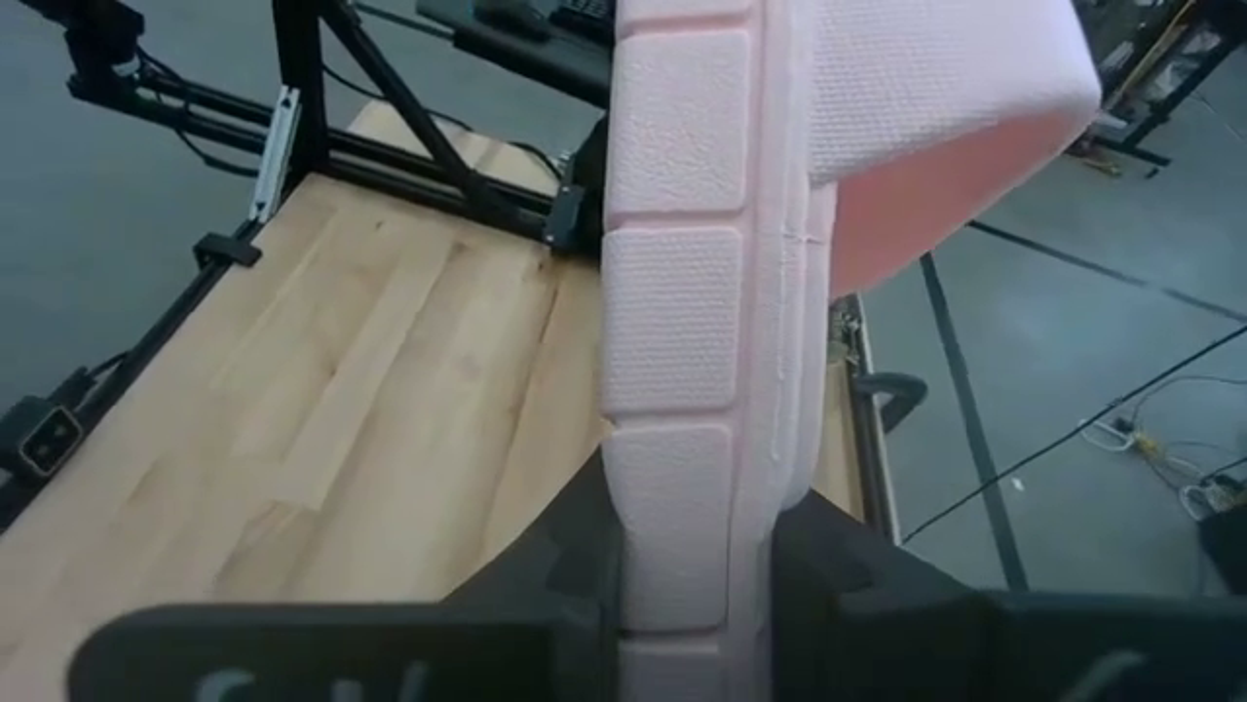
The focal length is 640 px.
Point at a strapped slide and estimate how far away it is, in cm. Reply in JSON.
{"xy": [829, 123], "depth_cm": 8.4}
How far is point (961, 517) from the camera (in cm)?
178.6
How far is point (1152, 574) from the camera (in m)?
1.84
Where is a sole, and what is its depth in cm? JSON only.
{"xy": [716, 246], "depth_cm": 8.0}
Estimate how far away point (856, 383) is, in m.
0.79
